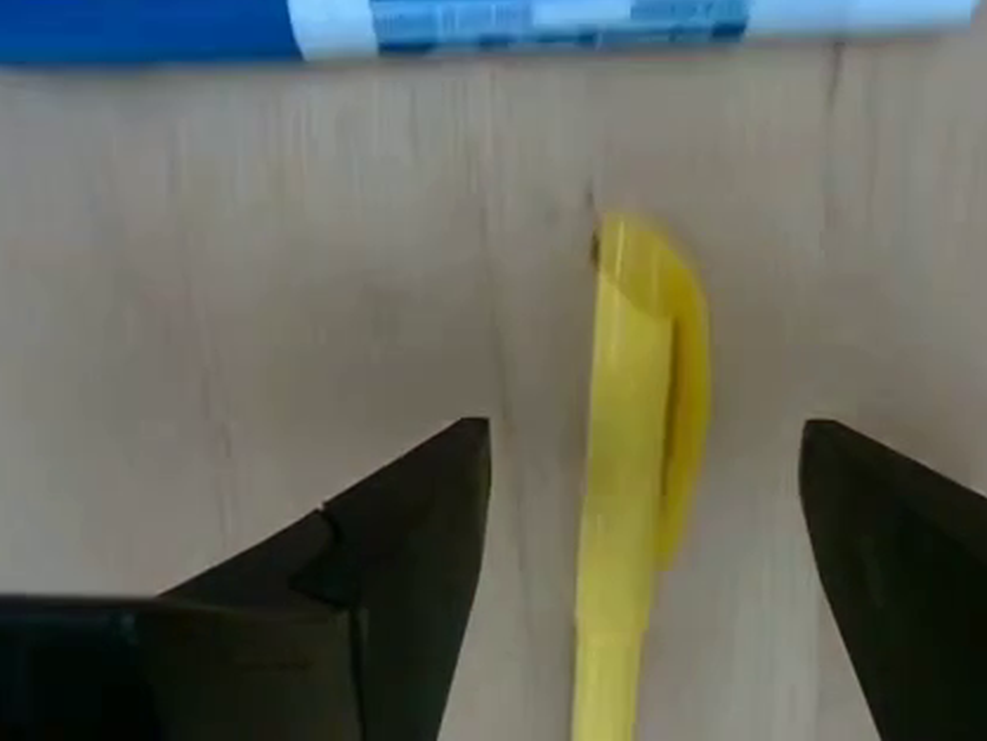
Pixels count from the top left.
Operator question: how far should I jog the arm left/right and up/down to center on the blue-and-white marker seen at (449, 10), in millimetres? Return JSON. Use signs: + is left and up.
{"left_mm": 24, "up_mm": 60}

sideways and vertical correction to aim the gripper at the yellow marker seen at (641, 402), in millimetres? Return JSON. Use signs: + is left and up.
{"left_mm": -1, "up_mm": 9}

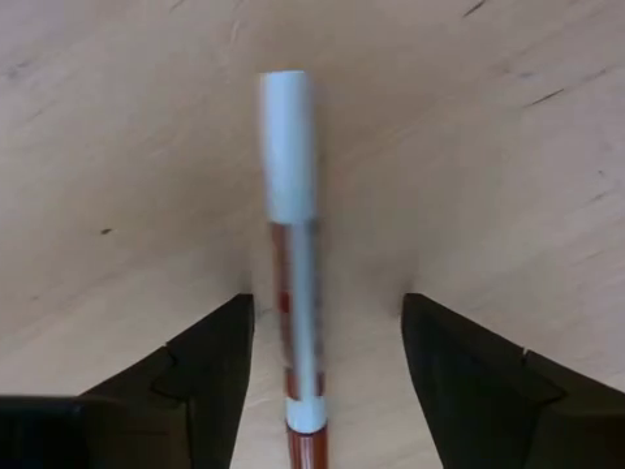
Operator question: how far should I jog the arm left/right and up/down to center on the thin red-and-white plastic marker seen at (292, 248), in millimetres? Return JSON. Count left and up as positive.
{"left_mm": 6, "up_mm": 19}

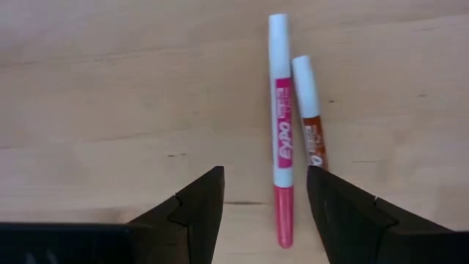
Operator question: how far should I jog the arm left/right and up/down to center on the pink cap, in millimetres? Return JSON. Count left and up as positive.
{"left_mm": -18, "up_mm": -38}

